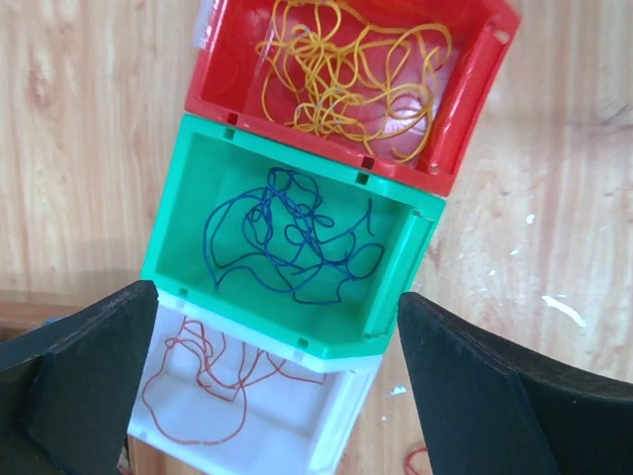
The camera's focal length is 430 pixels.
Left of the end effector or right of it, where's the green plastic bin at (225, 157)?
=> I'm going with left.
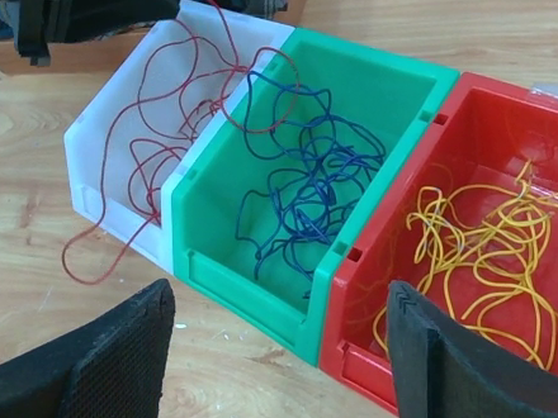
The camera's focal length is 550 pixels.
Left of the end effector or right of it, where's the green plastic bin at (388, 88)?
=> I'm going with right.
